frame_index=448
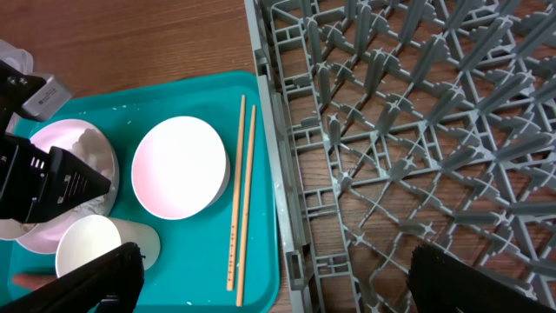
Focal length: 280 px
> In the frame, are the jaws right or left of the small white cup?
right
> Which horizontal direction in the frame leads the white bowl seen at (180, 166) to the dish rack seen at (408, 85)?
right
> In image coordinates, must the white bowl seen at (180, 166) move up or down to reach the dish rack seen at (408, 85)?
up
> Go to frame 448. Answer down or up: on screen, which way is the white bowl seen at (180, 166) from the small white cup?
up
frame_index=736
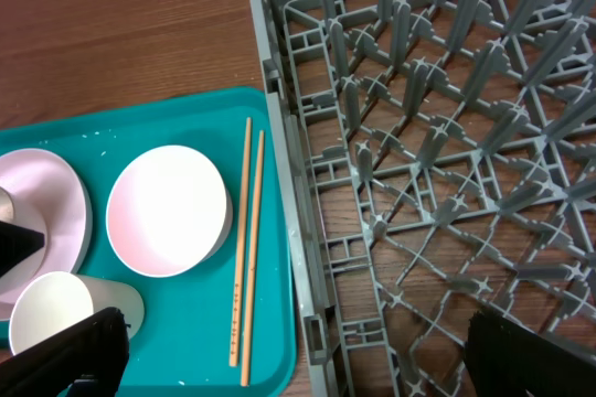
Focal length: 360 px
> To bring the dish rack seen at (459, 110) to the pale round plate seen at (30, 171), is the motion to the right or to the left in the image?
left
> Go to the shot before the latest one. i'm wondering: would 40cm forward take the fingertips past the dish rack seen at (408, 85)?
yes
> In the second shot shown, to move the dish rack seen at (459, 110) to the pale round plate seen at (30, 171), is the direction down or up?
down
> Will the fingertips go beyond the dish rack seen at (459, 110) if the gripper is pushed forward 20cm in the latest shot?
no
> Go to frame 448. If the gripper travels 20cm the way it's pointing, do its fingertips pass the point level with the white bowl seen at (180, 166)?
no
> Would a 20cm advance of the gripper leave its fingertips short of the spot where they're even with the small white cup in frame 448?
no
